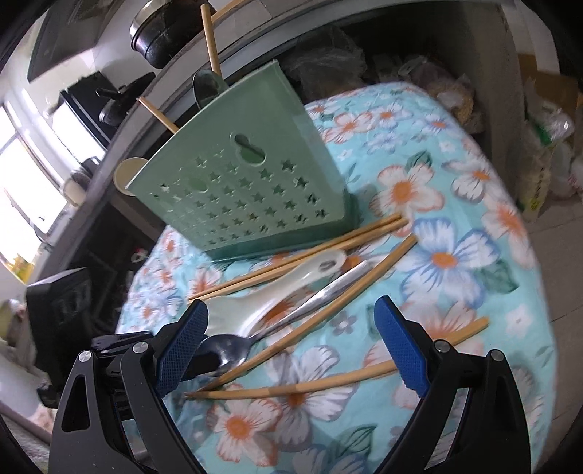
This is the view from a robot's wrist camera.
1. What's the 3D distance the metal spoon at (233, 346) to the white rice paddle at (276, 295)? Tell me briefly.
About 56 mm, straight-line.
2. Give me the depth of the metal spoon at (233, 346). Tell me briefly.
Approximately 166 mm.
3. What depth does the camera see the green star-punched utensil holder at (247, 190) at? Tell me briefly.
Approximately 161 mm.
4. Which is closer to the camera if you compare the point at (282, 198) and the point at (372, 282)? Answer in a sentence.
The point at (372, 282) is nearer.
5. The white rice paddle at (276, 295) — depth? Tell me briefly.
179 mm, roughly.
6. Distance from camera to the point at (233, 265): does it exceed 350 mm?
No.
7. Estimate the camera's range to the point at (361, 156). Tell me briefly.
Roughly 212 mm.
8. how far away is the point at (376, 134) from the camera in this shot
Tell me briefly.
Approximately 222 mm.
